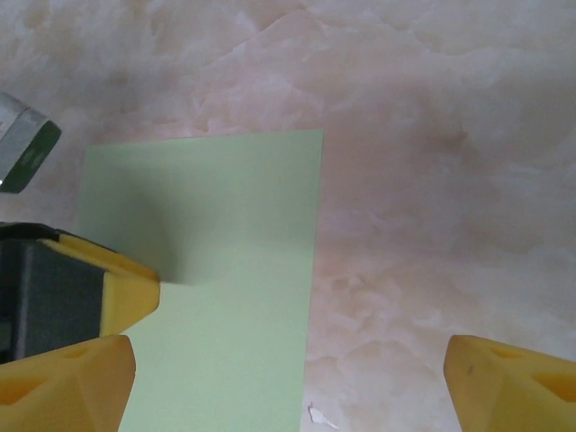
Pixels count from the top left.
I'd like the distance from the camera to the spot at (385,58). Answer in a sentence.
The camera is separated from the spot at (385,58) by 19.4 cm.

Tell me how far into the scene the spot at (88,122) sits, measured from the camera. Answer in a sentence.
The distance from the camera to the spot at (88,122) is 28.1 cm.

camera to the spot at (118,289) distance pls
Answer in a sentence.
Relative to the camera, the spot at (118,289) sits at a depth of 17.1 cm.

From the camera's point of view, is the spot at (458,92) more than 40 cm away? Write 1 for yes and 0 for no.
0

